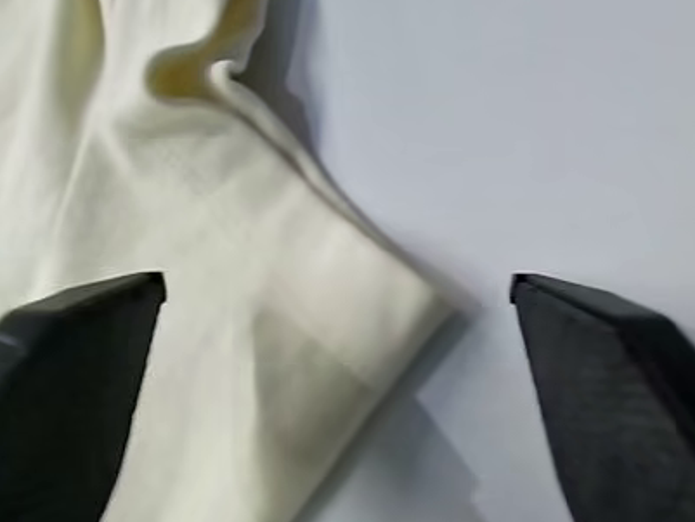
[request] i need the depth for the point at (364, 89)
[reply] 0.13 metres
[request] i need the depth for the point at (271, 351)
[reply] 0.12 metres
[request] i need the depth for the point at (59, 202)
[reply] 0.16 metres
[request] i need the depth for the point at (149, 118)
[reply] 0.13 metres
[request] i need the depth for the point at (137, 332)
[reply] 0.09 metres
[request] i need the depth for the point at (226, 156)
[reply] 0.14 metres
